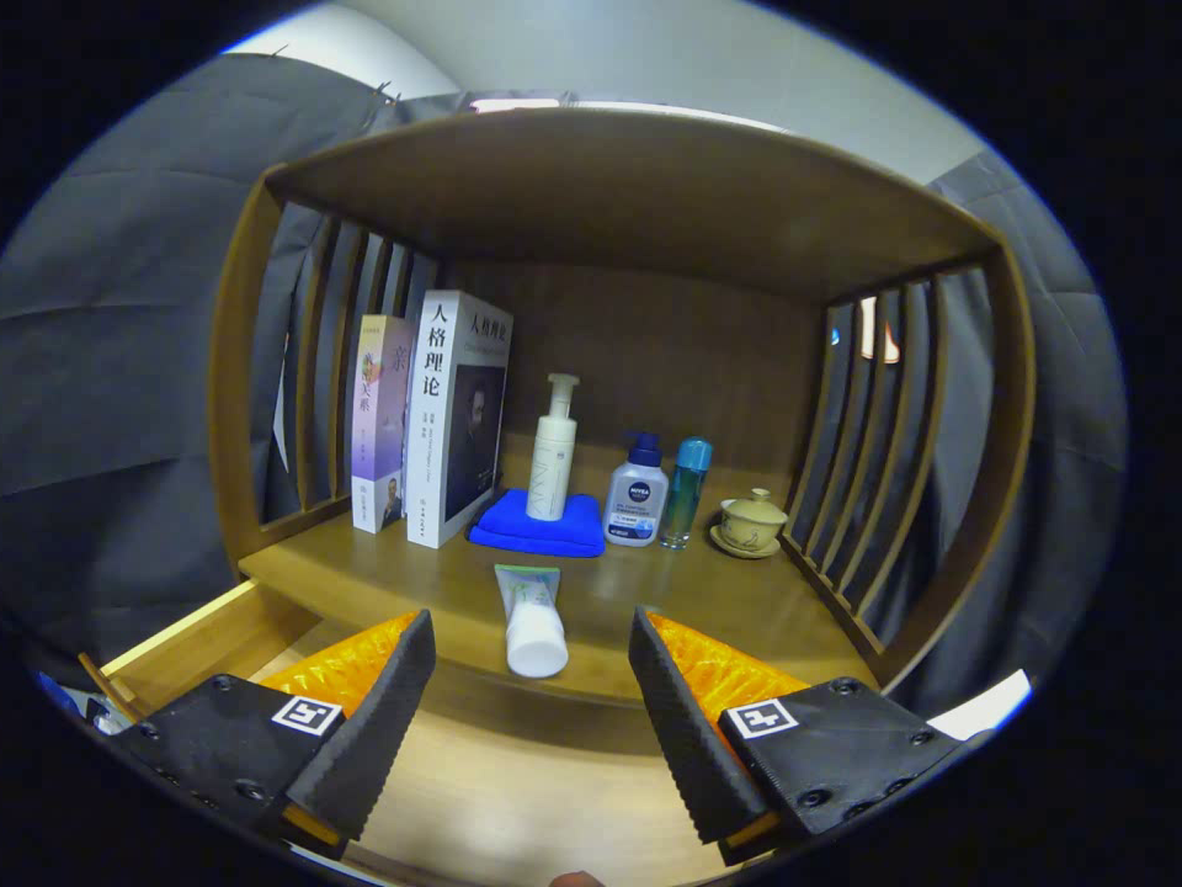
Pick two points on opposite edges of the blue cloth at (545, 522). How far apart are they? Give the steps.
True size: about 12.2 cm
Opposite edges: (480, 518), (599, 527)
Apparent size = sqrt((599 - 480)^2 + (527 - 518)^2) = 119 px
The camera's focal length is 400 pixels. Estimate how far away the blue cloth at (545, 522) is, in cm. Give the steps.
Depth = focal length * true size / apparent size = 400 * 12.2 / 119 = 41.0 cm
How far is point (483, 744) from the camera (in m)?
0.24
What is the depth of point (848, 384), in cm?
33.9
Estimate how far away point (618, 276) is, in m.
0.46
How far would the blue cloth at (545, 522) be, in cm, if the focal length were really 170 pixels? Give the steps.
Depth = focal length * true size / apparent size = 170 * 12.2 / 119 = 17.4 cm
